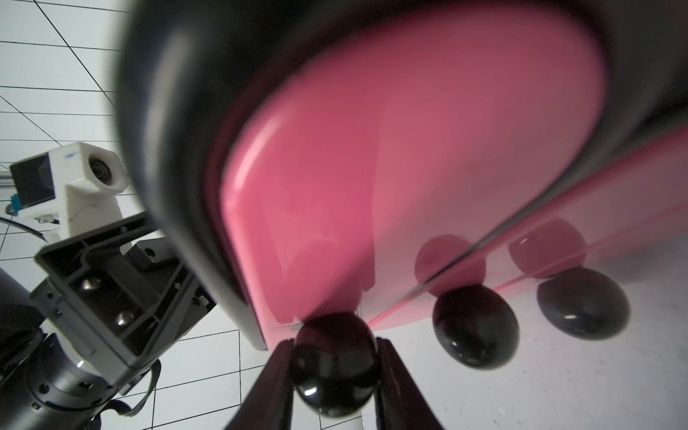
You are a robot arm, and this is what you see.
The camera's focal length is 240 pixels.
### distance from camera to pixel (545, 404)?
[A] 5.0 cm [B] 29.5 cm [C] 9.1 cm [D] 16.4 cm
D

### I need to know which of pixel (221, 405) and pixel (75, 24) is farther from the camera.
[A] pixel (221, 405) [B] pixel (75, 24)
A

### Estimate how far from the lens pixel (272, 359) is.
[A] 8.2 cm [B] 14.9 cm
A

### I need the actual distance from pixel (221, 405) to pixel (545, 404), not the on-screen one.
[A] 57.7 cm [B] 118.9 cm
A

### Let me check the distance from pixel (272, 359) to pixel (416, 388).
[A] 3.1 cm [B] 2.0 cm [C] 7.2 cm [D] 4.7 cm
D

